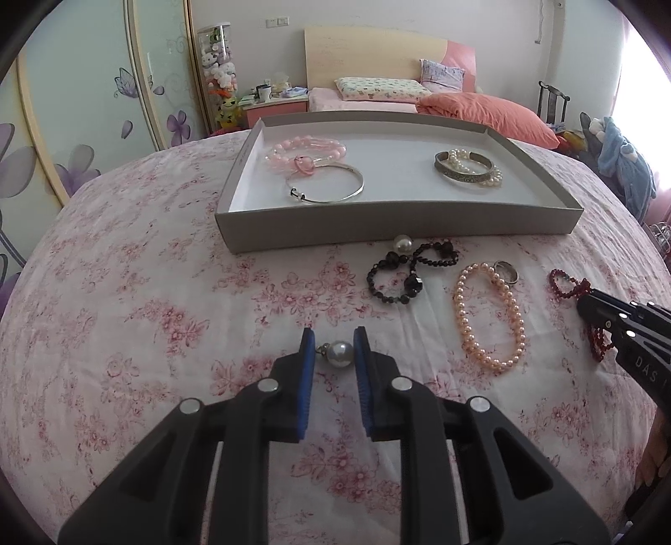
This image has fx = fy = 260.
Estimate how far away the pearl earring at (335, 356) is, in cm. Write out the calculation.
Actual size ~ 1.2 cm
Edges: (335, 341), (335, 367)
Size in the image = 367 - 341 = 26 px
Depth = focal length * actual size / size in the image = 260 * 1.2 / 26 = 12.0 cm
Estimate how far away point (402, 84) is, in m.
1.448
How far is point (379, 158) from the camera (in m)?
0.248
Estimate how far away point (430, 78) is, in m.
1.506
